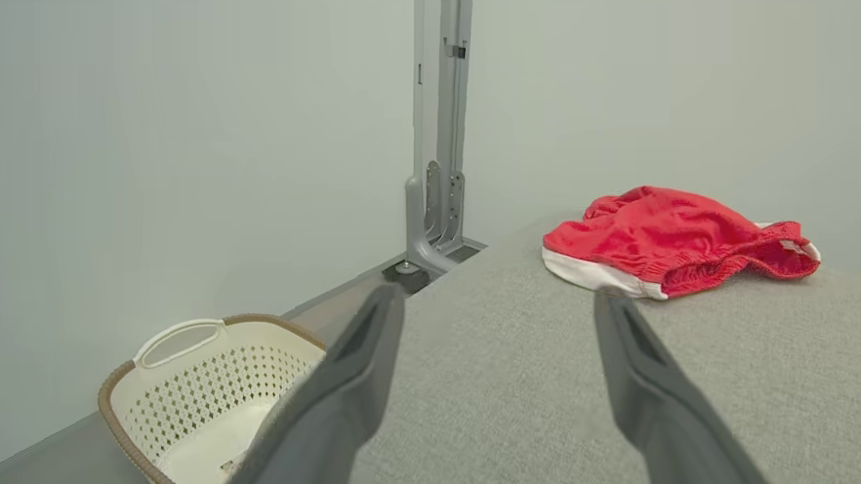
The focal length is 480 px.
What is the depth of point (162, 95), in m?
0.473
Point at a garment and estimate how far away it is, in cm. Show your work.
Pixel: (678, 241)
Edges: (554, 228), (819, 266)
Span in the image = √((819 - 554)² + (266 - 228)²) = 268 px
True span ≈ 23.0 cm
Depth = focal length · true span / span in the image = 480 · 23.0 / 268 = 41.2 cm
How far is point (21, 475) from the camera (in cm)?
46.3
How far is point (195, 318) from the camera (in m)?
0.593
